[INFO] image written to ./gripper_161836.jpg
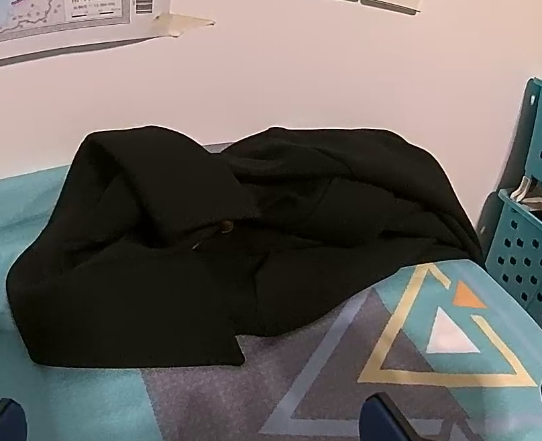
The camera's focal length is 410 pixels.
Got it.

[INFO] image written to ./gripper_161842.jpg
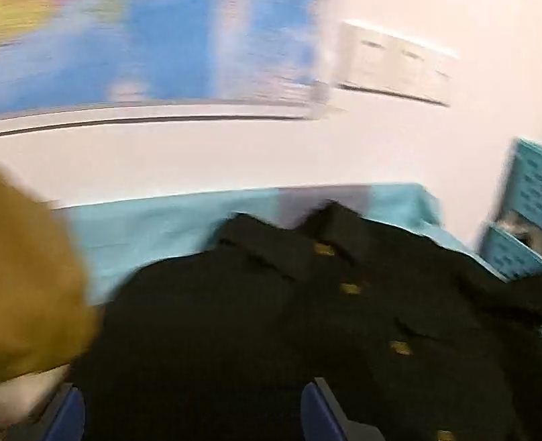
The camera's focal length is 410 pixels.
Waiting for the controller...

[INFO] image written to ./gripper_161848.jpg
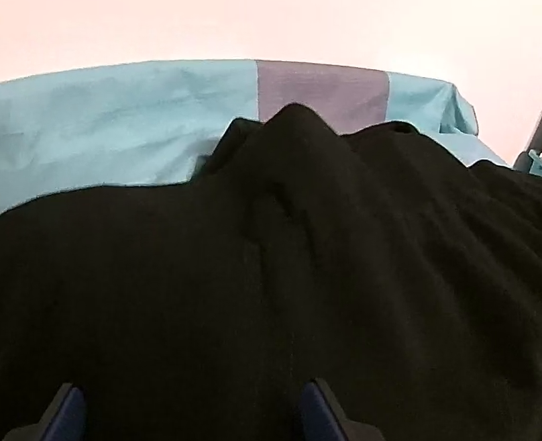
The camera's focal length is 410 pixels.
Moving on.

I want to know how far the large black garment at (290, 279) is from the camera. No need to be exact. 16 cm
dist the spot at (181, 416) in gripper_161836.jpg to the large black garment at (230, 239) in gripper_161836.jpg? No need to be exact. 8 cm
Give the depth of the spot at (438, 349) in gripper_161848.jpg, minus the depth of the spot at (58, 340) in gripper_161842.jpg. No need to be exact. -5 cm
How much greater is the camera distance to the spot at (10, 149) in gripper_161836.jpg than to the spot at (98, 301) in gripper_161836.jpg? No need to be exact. 4 cm
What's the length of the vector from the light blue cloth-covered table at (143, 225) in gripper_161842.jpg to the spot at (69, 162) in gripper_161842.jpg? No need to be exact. 11 cm
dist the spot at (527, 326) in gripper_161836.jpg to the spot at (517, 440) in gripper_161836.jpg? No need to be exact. 8 cm
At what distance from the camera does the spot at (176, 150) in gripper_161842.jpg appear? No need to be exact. 44 cm
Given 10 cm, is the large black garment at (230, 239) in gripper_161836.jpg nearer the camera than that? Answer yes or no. no
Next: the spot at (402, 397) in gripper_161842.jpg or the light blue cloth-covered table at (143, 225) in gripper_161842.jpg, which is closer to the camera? the spot at (402, 397) in gripper_161842.jpg
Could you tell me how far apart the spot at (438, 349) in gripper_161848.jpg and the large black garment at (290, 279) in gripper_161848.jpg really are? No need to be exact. 7 cm
